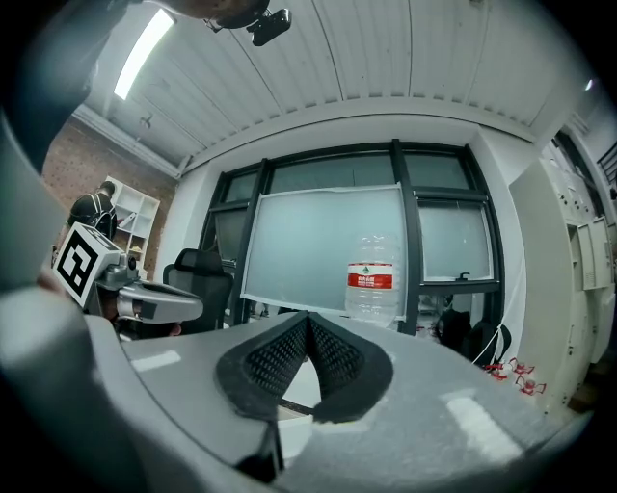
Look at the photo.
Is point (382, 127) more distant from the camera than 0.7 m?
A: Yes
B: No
A
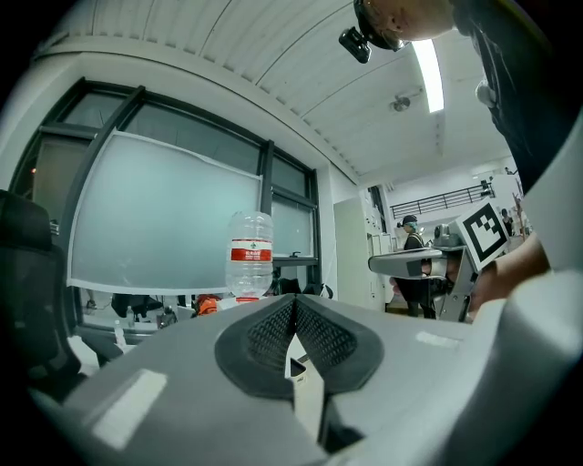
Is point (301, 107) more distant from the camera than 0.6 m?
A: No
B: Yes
B
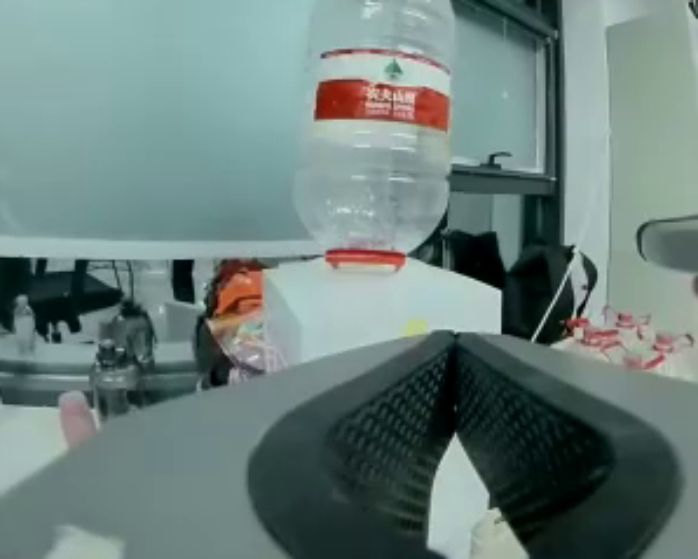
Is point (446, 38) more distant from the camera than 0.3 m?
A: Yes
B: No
A
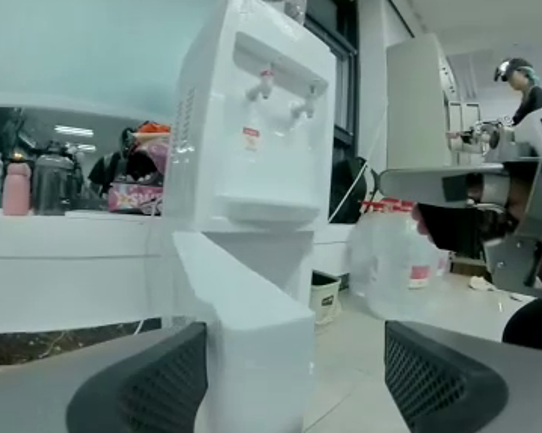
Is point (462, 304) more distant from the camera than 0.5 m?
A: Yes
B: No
A
